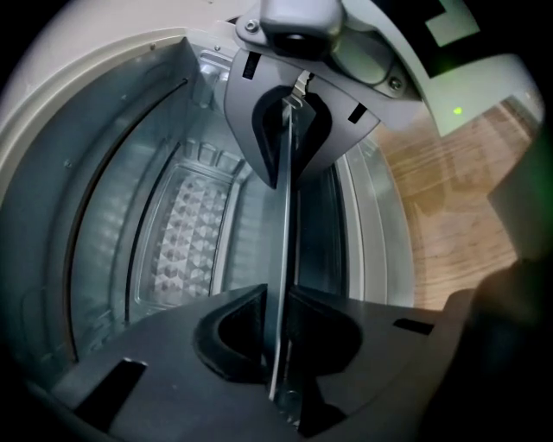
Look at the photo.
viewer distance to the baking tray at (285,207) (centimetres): 10.7
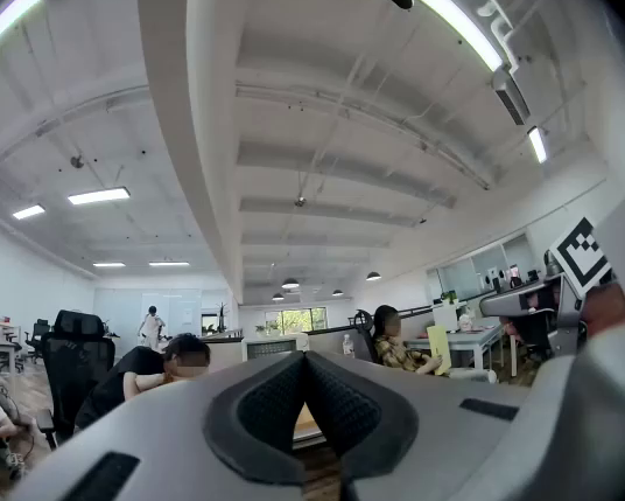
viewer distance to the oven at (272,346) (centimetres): 97.3
